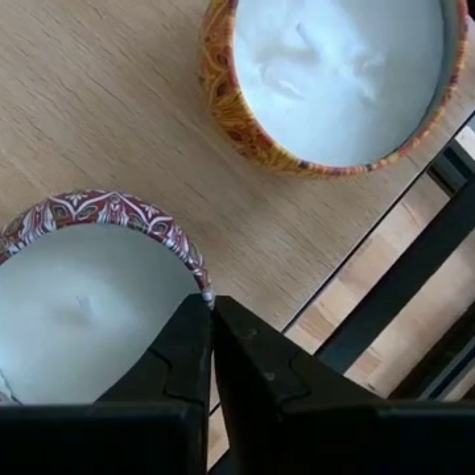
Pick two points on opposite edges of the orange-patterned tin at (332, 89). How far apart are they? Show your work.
Actual size ≈ 5.8 cm
Opposite edges: (205, 89), (451, 89)
Apparent size = 451 − 205 = 246 px
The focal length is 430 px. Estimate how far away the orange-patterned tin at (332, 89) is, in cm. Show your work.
Depth = focal length × actual size / apparent size = 430 × 5.8 / 246 = 10.1 cm
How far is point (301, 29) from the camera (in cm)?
10.1
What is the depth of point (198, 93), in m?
0.12
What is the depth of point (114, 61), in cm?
12.1
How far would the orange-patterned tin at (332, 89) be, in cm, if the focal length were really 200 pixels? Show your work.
Depth = focal length × actual size / apparent size = 200 × 5.8 / 246 = 4.7 cm
